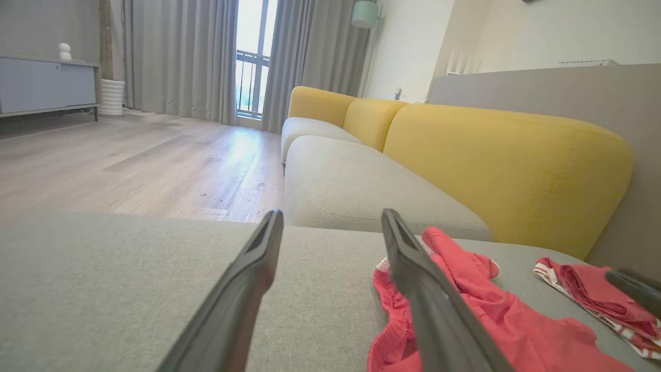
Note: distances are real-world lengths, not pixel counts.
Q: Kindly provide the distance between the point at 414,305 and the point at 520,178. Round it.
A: 32 in
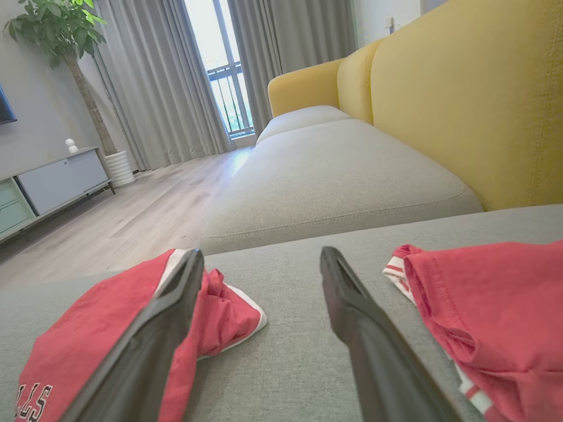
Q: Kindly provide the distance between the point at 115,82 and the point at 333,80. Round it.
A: 105 in
